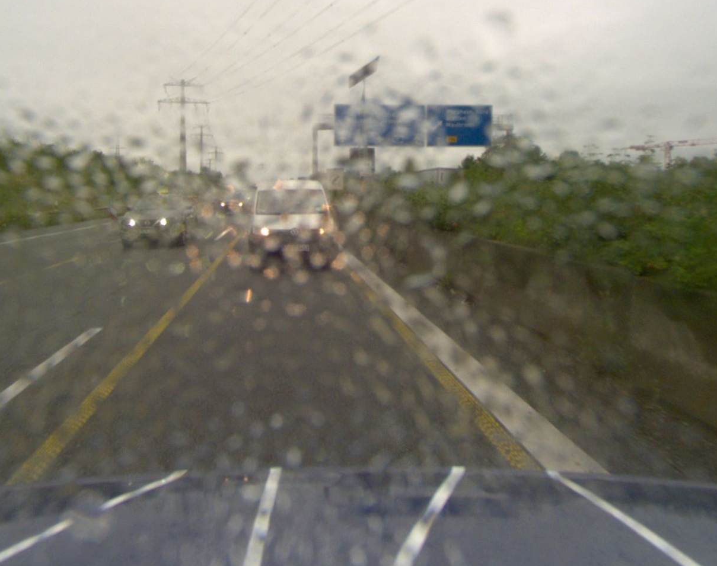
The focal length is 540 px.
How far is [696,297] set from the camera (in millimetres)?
4154

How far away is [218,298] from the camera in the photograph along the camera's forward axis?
8.49 metres

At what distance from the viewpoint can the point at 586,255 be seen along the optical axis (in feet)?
18.2

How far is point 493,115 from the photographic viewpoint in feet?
183

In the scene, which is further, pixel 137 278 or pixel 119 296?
pixel 137 278

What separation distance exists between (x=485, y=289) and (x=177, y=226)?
10076mm

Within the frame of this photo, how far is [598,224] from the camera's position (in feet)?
17.2

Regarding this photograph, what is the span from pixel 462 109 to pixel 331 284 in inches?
1971

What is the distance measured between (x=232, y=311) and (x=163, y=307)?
109 cm

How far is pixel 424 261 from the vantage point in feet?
34.0

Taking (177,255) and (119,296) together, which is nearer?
(119,296)

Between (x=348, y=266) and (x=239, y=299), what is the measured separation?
3655mm

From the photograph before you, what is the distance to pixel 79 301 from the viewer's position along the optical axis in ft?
27.0

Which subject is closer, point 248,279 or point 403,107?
point 248,279

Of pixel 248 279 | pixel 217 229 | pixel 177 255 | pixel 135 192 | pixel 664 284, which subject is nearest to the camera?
pixel 664 284

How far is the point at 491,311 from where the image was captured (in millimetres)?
6966

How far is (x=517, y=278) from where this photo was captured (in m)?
6.60

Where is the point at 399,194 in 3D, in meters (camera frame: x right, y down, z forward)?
(0.86, -2.17, 13.11)

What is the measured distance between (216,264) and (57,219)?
2112 centimetres

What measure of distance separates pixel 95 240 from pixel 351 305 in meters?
14.5

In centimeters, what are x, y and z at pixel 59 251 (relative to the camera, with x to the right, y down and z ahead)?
(-925, -90, 1540)

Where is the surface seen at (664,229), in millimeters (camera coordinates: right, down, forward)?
(2605, -515, 5187)

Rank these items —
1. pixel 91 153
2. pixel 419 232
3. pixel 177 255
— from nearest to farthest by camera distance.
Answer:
pixel 419 232 → pixel 177 255 → pixel 91 153
